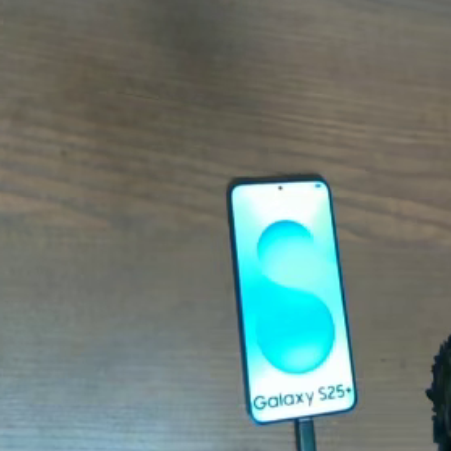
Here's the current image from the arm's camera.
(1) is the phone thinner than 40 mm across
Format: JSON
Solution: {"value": false}
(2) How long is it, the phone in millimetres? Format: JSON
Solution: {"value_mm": 160}
